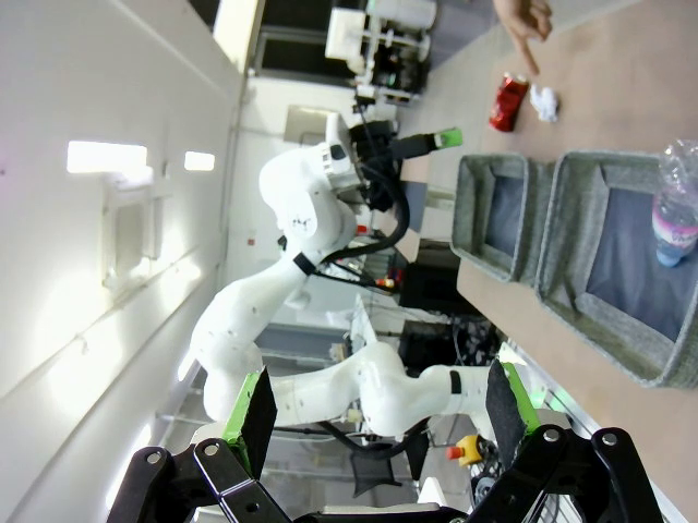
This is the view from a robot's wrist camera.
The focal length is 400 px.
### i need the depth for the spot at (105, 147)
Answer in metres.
Roughly 2.130 m.

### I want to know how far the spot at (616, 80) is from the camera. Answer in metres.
About 0.440 m.

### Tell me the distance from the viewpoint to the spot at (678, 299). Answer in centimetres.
That's 33.3 cm.

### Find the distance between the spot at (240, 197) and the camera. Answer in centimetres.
The spot at (240, 197) sits about 526.6 cm away.

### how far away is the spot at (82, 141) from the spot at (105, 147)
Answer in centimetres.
About 26.0 cm.

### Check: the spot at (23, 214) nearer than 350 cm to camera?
Yes

